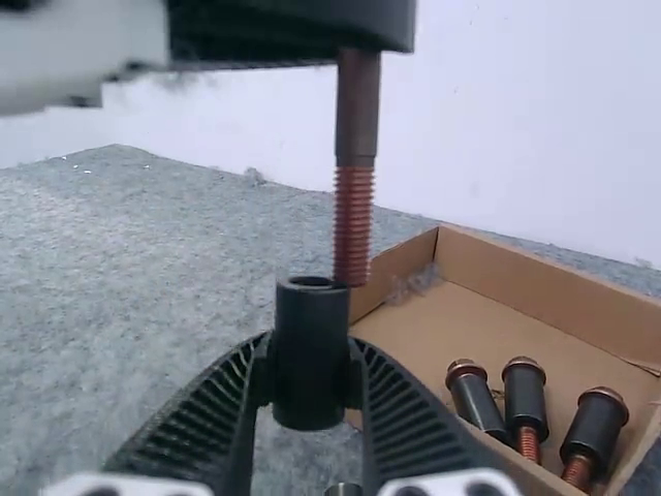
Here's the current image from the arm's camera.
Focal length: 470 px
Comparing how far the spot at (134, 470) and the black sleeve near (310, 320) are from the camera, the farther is the black sleeve near (310, 320).
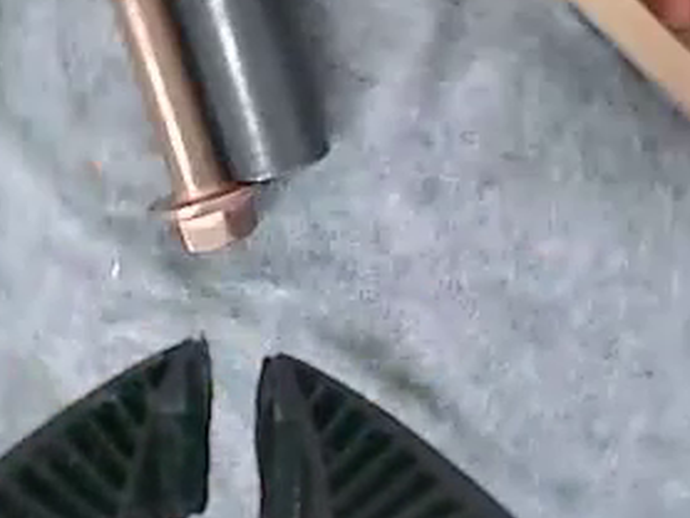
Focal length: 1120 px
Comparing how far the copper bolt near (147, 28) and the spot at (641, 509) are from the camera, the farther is the spot at (641, 509).
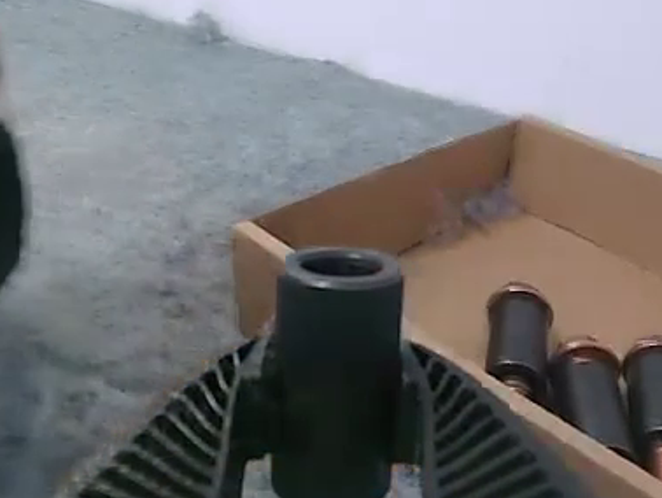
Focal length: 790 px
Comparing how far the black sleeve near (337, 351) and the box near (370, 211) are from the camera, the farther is the box.
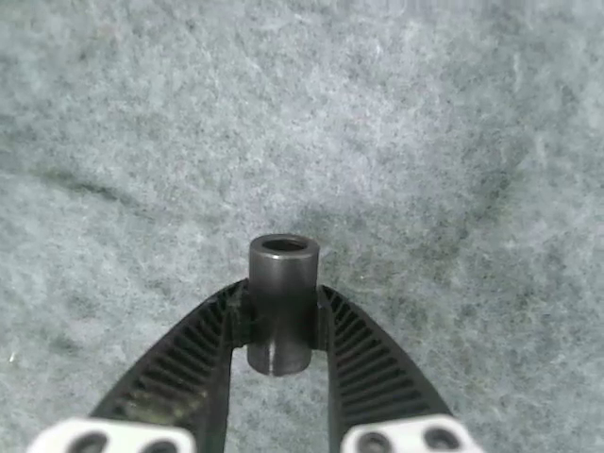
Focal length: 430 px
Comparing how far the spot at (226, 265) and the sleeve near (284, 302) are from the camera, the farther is the spot at (226, 265).
